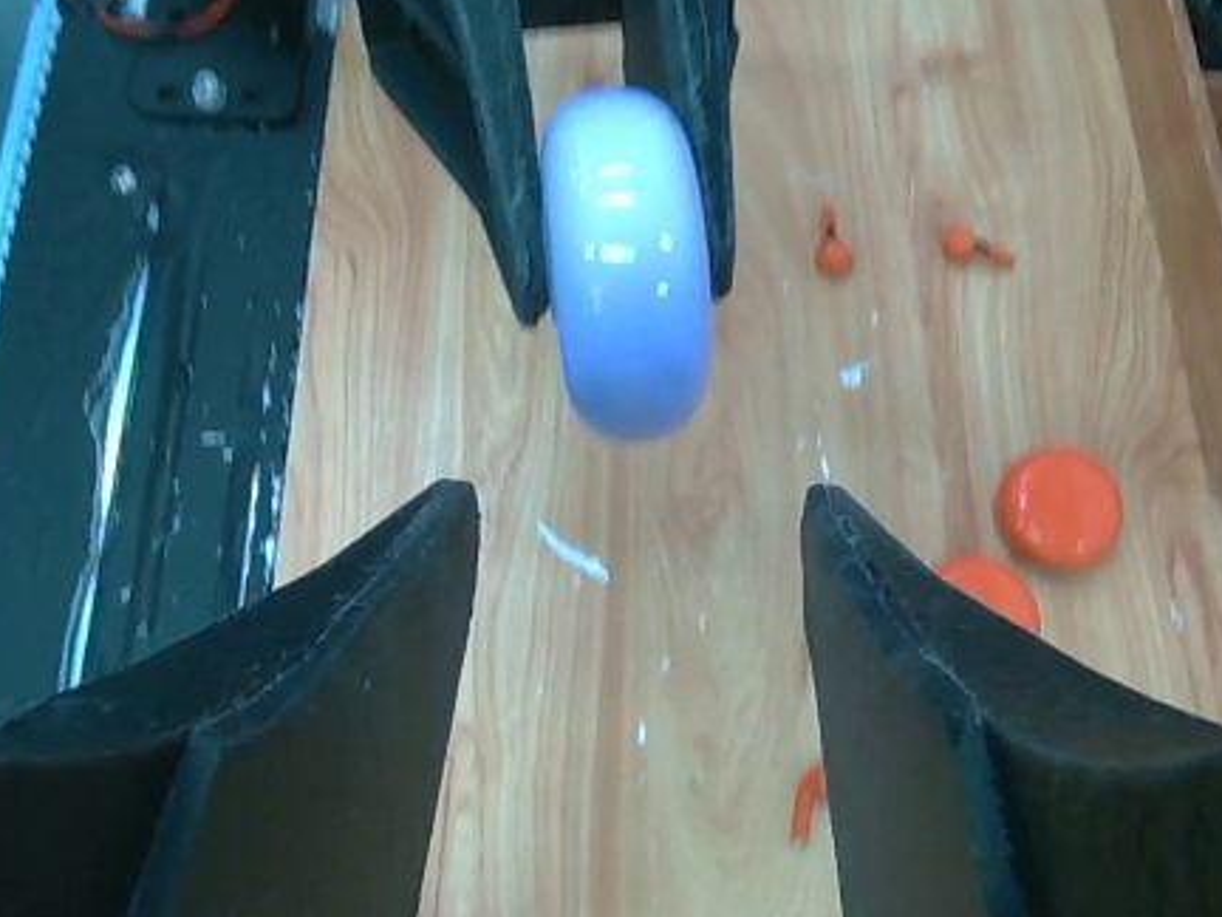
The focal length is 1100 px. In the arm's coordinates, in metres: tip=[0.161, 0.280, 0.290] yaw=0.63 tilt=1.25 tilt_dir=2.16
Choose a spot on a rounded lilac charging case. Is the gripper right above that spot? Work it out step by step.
Rounded lilac charging case: pixel (620, 185)
Going straight down, the gripper lands at: (571, 701)
Offset right in the picture: about -0.006 m (measured in the arm's xy plane; from this camera angle, the point appears right of the landing spot)
Offset up in the picture: about 0.033 m
Picture right, in the arm's axes = (cos(yaw), sin(yaw)) = (cos(0.63), sin(0.63)) = (0.808, 0.589)
Picture up, in the arm's axes = (-sin(yaw), cos(yaw)) = (-0.589, 0.808)
Move = offset right * picture right + offset up * picture up = -0.006 * (0.808, 0.589) + 0.033 * (-0.589, 0.808) = (-0.024, 0.023) m
Goal = tip + move = (0.161, 0.280) + (-0.024, 0.023) = (0.137, 0.303) m
Distance to move = sqrt((-0.024)^2 + 0.023^2) = 0.033 m
Lined up (within 0.02 m)? 0.033 >= 0.02, so no
